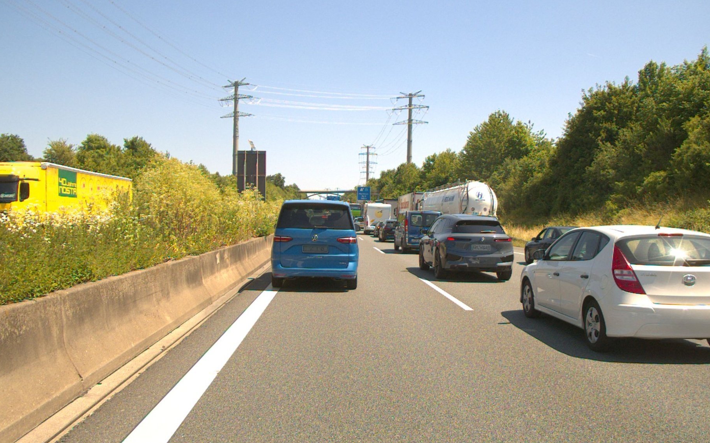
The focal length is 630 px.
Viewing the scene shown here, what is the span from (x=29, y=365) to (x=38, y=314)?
42 centimetres

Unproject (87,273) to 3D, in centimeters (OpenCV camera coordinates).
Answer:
(-277, 51, 654)

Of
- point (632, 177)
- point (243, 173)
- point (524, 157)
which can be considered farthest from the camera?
point (524, 157)

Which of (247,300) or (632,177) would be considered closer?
(247,300)

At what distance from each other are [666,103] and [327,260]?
126 feet

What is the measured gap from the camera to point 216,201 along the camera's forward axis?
13921 millimetres

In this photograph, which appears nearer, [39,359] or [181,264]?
[39,359]

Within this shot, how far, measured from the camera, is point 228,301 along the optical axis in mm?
12031

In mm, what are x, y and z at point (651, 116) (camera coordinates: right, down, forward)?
(22182, -7489, 46924)

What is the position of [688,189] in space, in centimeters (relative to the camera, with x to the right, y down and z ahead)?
(2000, -183, 3761)

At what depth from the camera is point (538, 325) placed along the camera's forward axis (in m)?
9.42

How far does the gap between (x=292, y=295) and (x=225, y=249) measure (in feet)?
8.06

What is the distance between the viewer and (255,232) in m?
21.1

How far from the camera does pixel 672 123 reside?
42.5 meters

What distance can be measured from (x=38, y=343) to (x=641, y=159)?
49630 mm

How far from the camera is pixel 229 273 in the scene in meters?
14.1

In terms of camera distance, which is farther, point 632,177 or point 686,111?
point 632,177

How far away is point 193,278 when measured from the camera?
1069 centimetres

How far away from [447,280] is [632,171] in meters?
34.8

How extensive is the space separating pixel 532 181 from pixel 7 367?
190 feet

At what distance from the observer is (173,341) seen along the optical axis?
798 centimetres

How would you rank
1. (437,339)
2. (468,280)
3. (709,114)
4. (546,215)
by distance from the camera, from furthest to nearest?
1. (546,215)
2. (709,114)
3. (468,280)
4. (437,339)

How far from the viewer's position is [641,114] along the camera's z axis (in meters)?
47.2
